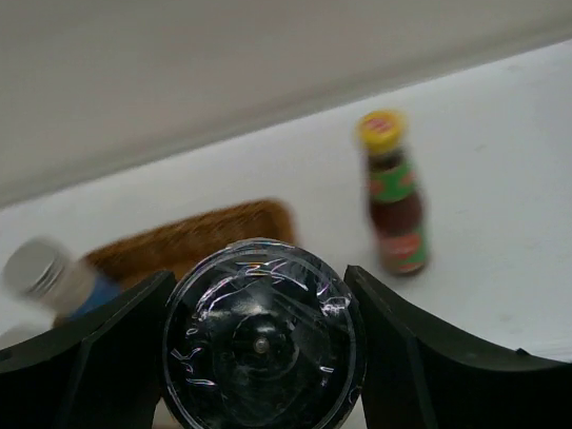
Question: Say the depth of the jar @ column 261, row 352.
Answer: Around 0.115 metres

Question: Tell me how far into the scene the spot at pixel column 476, row 268 sits, measured from the camera.
Answer: Around 0.406 metres

Question: Measure the straight-line distance from the jar @ column 261, row 352 to the spot at pixel column 374, row 306.
Answer: Around 0.034 metres

Question: I want to know how far the spot at pixel column 201, row 77 is from the spot at pixel column 270, row 287.
Answer: Around 0.504 metres

Question: What is the distance between the camera and the spot at pixel column 104, row 353?
Answer: Around 0.086 metres

Question: distance the spot at pixel column 476, row 268 and the spot at pixel column 104, row 353
Answer: Around 0.391 metres

Question: Give me the depth of the spot at pixel column 270, row 287.
Answer: Around 0.120 metres

Question: What is the depth value of the spot at pixel column 374, row 306?
Answer: Around 0.105 metres

